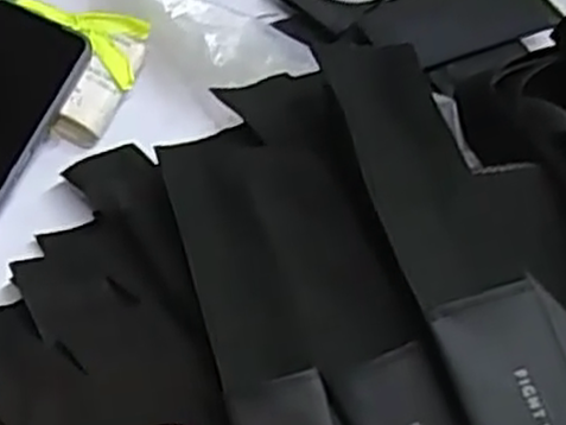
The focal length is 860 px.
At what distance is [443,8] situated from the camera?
20.22 inches

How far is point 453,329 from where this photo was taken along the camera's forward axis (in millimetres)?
313

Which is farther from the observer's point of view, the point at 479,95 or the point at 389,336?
the point at 479,95

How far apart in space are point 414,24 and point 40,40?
0.692ft

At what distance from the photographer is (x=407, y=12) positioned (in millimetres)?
513

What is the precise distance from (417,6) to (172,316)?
263 millimetres

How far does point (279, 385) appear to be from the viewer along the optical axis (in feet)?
1.07

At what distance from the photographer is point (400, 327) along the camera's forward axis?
0.33m

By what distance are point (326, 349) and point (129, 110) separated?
189 millimetres

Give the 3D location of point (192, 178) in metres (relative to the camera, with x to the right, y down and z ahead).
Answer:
(-0.038, -0.014, 0.363)

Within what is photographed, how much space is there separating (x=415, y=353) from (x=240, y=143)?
0.11 m

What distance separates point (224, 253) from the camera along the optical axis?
34.4cm

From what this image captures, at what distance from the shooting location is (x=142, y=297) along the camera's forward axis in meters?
0.36

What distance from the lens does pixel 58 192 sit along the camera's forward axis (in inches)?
16.86

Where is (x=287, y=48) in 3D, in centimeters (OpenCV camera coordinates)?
(0.2, -8.5, 45.1)

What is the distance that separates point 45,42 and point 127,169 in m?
0.09

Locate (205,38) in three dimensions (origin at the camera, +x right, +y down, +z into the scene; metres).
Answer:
(-0.040, -0.090, 0.443)

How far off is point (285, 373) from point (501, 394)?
0.07 meters

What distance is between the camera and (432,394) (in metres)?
0.33
